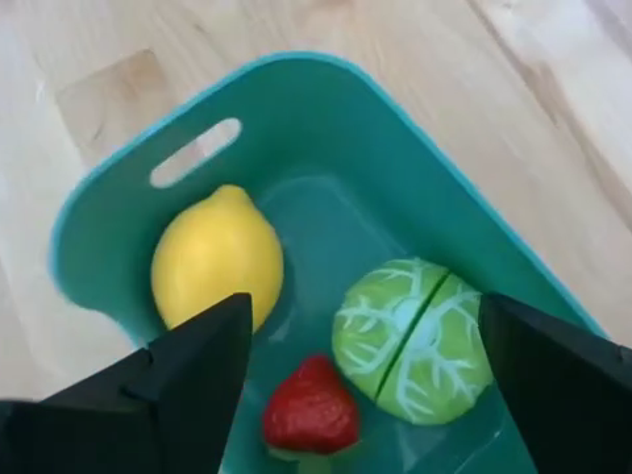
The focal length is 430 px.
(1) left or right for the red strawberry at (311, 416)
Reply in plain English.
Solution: To grasp the red strawberry at (311, 416), the jaws have to slide left.
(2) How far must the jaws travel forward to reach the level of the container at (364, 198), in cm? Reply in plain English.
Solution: Ignoring sideways offset, the container at (364, 198) is ahead of the fingertips along the approach axis by 6.9 cm.
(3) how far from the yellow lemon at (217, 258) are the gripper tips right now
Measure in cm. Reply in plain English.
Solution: The gap from the gripper tips to the yellow lemon at (217, 258) is around 5.2 cm.
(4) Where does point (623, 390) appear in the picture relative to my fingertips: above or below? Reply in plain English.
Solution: In the picture, point (623, 390) is below the fingertips.
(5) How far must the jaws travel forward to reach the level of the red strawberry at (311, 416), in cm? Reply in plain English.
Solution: The forward distance from the fingertips along the tool axis to the red strawberry at (311, 416) is 0.7 cm.
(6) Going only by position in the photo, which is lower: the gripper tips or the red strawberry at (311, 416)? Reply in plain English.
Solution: The red strawberry at (311, 416) is lower in the photo.
